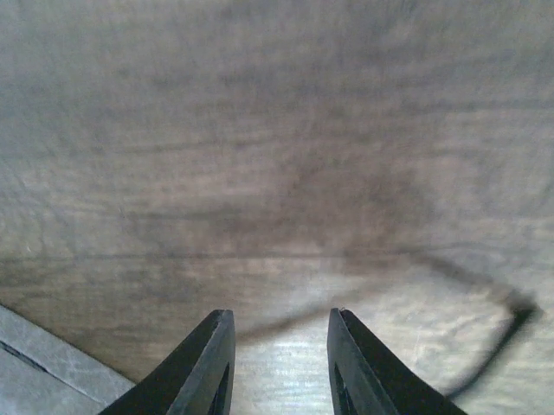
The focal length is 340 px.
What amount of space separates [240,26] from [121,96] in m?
0.048

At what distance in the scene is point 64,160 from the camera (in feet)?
0.417

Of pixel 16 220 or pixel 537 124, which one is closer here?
pixel 537 124

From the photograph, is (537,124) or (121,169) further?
(121,169)

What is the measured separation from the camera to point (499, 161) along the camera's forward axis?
0.320 feet

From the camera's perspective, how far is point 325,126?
0.347ft

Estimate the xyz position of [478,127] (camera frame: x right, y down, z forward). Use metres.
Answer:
(0.059, -0.023, 0.097)

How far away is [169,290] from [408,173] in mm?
95

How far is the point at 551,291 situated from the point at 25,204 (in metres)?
0.189

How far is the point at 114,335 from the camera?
0.138 meters

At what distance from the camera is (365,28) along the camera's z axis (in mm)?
98

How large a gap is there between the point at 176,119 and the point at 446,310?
11.0 cm

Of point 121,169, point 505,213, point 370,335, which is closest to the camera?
point 370,335

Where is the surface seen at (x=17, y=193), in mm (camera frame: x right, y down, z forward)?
(-104, -6, 134)

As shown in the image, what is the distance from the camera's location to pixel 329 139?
0.349 ft

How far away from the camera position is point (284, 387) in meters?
0.126

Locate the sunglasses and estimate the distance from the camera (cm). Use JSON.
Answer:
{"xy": [511, 303], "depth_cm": 10.4}

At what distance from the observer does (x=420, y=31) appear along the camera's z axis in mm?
96
